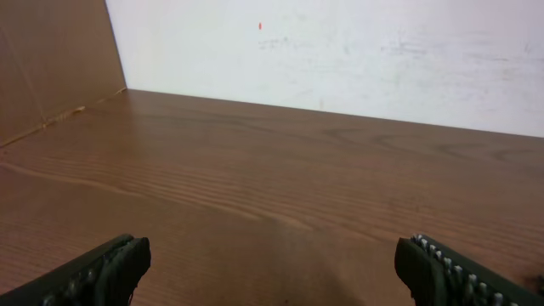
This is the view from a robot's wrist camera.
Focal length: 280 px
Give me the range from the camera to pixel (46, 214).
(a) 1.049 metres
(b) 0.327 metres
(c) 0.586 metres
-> (b) 0.327 metres
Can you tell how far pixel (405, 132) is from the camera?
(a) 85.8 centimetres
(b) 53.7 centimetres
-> (b) 53.7 centimetres
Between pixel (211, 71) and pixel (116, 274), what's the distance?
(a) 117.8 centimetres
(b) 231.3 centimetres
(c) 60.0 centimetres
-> (c) 60.0 centimetres
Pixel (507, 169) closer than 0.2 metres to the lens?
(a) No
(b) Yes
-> (a) No
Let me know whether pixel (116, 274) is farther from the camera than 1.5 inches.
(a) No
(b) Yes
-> (b) Yes
